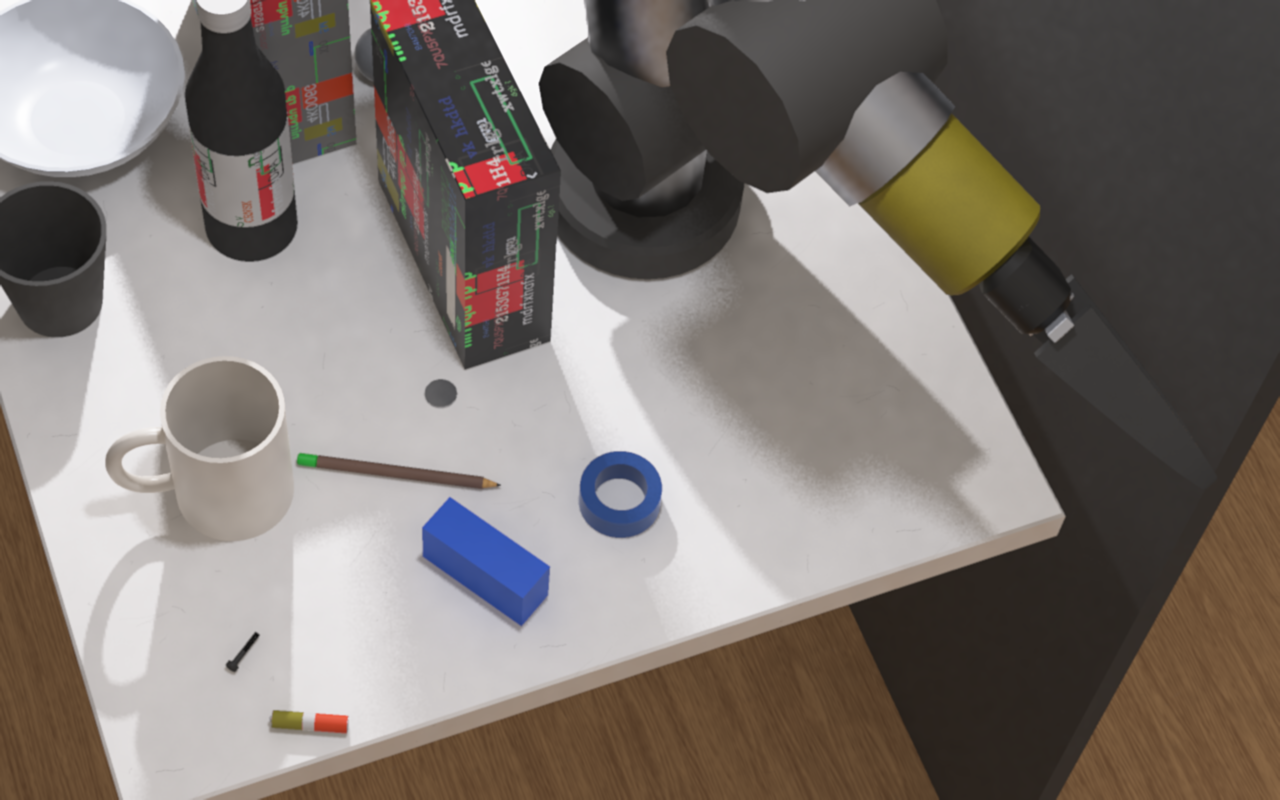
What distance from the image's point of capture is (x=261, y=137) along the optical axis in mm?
1504

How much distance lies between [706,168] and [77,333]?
1.361ft

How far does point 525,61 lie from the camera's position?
67.16 inches

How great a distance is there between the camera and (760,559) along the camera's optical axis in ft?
4.999

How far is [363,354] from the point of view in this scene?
1580 millimetres

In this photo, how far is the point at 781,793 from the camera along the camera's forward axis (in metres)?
2.276

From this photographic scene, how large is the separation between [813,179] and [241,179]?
386mm

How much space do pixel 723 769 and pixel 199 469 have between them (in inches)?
37.72

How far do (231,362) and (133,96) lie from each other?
289 mm

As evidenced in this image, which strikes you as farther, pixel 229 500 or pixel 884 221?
pixel 229 500

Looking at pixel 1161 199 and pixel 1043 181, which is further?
pixel 1043 181

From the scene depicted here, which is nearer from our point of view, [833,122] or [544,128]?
[833,122]

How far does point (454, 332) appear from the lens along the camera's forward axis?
5.150 feet

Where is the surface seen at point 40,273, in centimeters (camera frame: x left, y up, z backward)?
(38.1, 8.0, -159.1)

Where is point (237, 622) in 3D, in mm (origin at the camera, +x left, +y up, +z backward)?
(238, -132, -1481)

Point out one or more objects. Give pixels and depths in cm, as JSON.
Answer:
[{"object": "battery", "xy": [309, 721], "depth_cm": 144.1}, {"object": "bowl", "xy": [83, 84], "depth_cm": 166.8}]

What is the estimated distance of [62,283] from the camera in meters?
1.505

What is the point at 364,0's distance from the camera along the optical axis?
1724 mm
